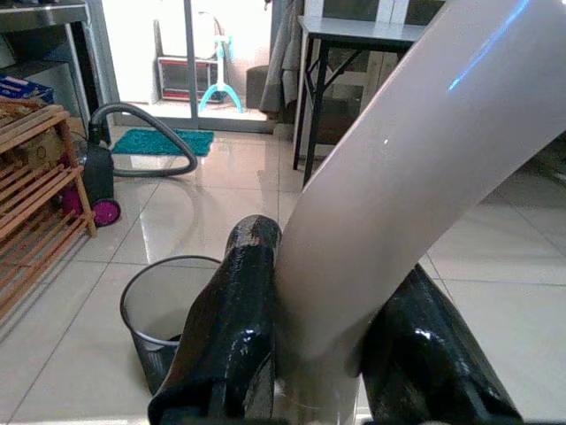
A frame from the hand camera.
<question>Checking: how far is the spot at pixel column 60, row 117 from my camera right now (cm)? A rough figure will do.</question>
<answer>Estimated at 95 centimetres.</answer>
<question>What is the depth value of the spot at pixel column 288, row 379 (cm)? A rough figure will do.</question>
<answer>Approximately 7 centimetres.</answer>
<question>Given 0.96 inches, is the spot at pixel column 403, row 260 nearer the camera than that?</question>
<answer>no</answer>
